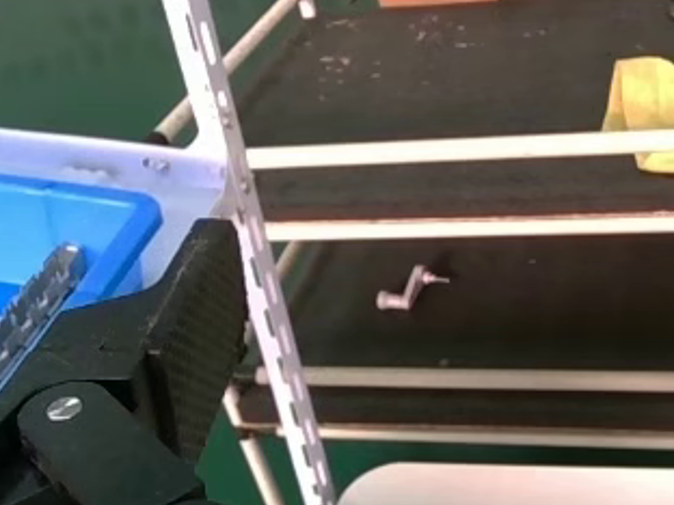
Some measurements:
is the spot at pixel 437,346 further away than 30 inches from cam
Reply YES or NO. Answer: YES
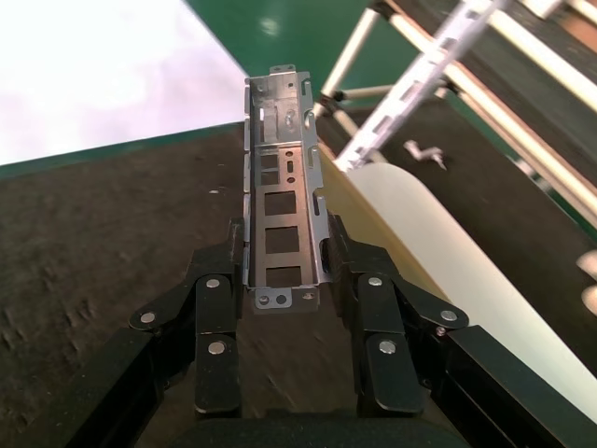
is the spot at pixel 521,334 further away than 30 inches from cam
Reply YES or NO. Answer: NO
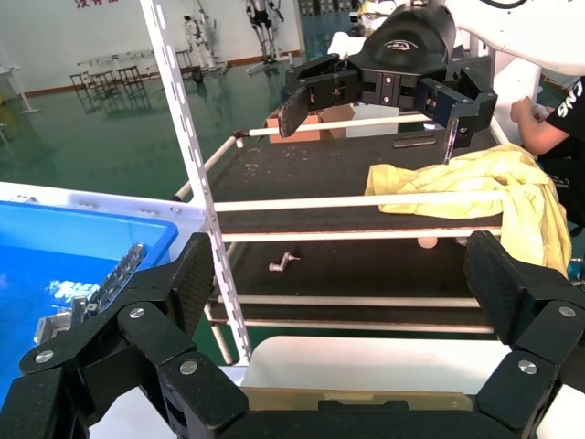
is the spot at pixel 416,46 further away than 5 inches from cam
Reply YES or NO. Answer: YES
